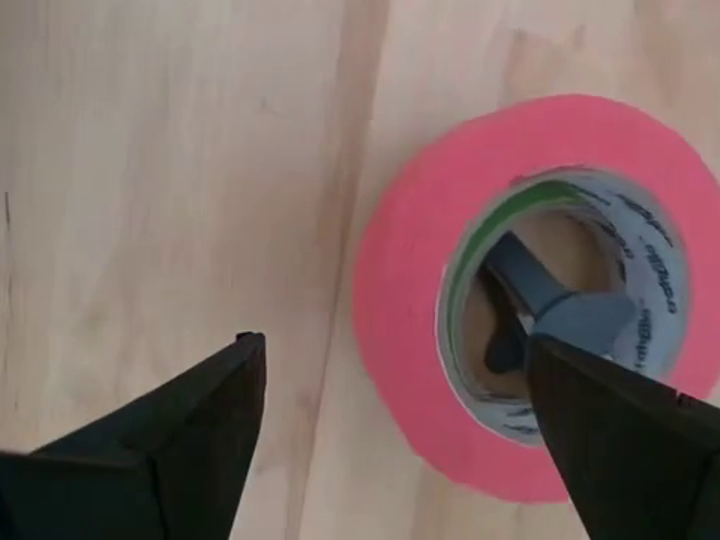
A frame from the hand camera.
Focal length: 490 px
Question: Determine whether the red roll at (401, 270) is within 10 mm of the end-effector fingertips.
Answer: Nope.

